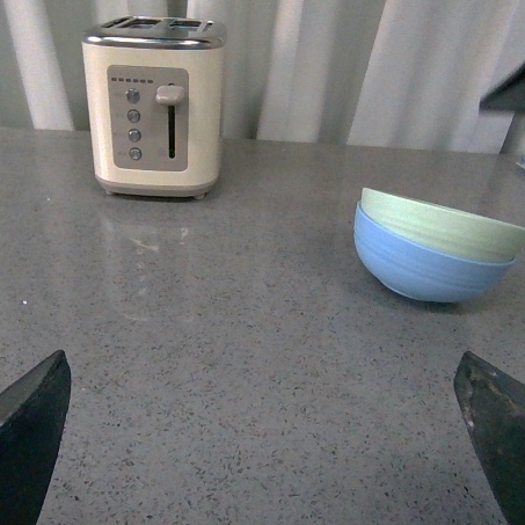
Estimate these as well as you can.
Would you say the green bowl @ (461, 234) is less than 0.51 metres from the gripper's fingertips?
yes
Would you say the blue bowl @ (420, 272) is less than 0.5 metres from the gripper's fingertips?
yes
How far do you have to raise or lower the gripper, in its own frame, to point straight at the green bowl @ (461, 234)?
0.072 metres down
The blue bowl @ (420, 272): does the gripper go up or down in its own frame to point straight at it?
down
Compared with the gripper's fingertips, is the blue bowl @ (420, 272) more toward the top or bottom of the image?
top
